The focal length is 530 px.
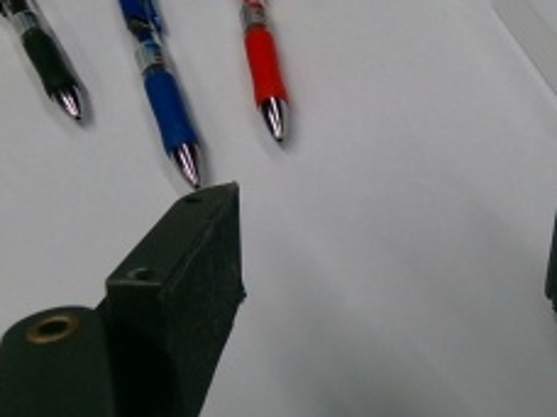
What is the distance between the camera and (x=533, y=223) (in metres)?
0.15

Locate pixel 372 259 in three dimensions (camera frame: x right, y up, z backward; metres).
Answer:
(0.028, -0.015, -0.156)

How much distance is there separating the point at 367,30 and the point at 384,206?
0.09 metres

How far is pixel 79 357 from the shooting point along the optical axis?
0.06m

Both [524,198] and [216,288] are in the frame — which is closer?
[216,288]

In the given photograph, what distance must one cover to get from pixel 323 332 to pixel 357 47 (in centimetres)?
11.7

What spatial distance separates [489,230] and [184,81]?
5.11 inches

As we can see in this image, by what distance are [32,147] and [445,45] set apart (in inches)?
6.34

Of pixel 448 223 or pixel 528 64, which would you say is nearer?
pixel 448 223

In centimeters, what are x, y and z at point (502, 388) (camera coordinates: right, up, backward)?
(5.6, -4.6, -13.0)

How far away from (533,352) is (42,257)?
14.9 cm

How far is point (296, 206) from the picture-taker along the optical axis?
171mm

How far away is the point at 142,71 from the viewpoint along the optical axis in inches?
8.24

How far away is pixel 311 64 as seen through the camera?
8.11 inches

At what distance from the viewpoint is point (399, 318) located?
14.5 centimetres

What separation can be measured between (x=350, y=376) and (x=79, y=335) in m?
0.09

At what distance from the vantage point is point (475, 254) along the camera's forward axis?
150mm

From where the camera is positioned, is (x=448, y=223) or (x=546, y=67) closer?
(x=448, y=223)

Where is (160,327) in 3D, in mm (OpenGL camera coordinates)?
(-15, -15, -71)

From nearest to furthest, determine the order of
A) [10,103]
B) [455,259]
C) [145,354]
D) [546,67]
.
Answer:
1. [145,354]
2. [455,259]
3. [546,67]
4. [10,103]

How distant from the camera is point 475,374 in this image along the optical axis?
5.23 inches

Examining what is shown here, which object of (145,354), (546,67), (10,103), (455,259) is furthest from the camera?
(10,103)

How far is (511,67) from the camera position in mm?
187
